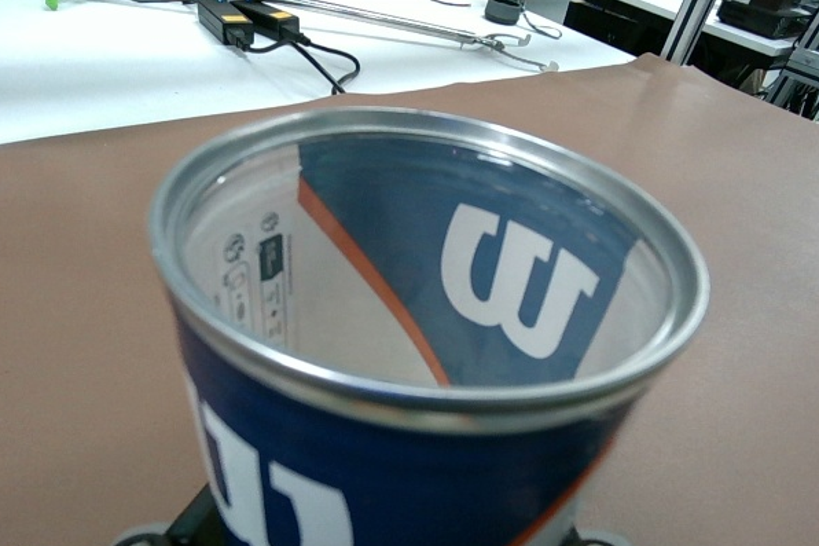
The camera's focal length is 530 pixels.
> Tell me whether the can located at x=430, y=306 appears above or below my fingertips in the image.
above
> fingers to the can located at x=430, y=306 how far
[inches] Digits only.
2.5
